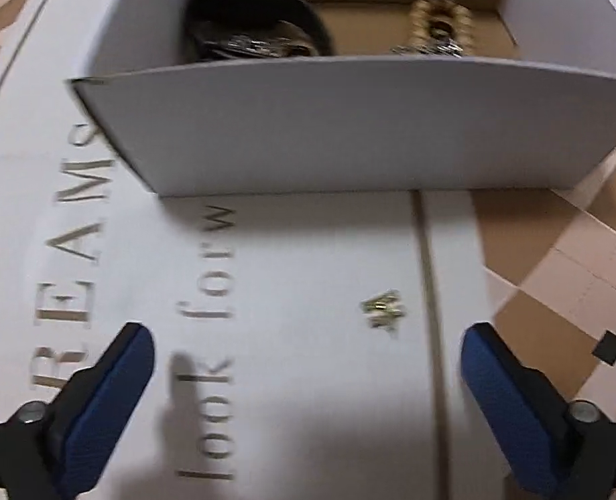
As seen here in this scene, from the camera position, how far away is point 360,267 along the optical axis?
0.14 meters

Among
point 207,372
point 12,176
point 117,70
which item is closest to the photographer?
point 117,70

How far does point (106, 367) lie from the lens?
8.7 cm

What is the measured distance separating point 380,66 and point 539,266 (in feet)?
0.34

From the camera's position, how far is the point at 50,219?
0.15m

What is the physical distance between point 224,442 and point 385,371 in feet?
0.19

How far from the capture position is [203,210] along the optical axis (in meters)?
0.15

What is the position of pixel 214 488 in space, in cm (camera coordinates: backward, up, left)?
(-12.0, -8.1, 3.1)

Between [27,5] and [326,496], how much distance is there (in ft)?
1.15

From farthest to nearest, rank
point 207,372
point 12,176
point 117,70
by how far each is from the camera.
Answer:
point 12,176
point 207,372
point 117,70

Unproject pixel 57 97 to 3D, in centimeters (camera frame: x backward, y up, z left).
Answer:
(-17.7, 7.7, 13.3)

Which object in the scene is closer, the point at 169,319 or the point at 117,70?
the point at 117,70

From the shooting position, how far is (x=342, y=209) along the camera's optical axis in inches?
6.00

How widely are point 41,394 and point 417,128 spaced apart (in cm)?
16.5

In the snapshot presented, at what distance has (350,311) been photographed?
140 millimetres

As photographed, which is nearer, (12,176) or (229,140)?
(229,140)

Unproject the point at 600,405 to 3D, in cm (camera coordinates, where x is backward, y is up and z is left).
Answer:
(-12.3, -6.4, -11.3)

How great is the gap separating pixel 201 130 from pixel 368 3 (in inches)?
5.46

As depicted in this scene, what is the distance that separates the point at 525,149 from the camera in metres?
0.12

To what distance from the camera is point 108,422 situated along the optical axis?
0.08 metres

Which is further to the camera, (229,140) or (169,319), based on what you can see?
(169,319)

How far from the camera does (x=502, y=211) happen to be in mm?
151

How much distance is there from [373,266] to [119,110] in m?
0.10
